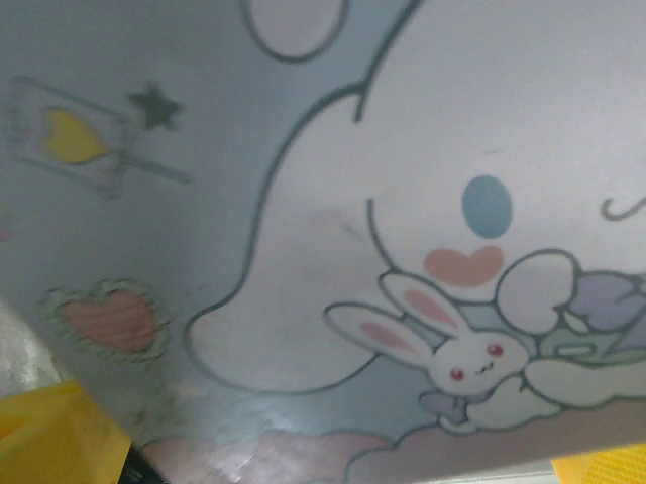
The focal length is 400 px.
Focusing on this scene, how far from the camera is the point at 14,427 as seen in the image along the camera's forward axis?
0.072m

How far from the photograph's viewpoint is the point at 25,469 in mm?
62

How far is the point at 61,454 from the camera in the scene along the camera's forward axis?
0.070 m

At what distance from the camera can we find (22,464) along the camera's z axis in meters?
0.062

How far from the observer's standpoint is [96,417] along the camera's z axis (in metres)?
0.080

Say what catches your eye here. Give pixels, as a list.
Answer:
- tin (303, 252)
